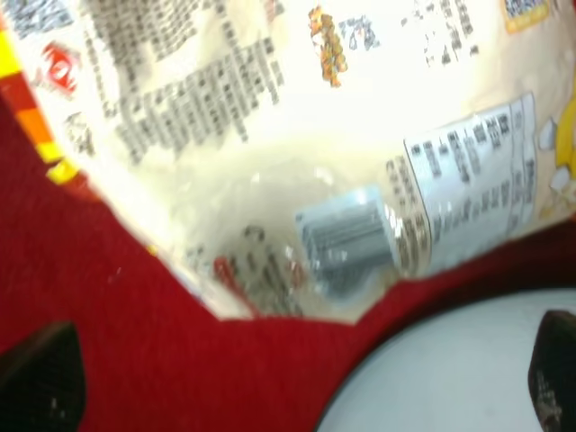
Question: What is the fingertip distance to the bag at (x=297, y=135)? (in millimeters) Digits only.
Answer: 71

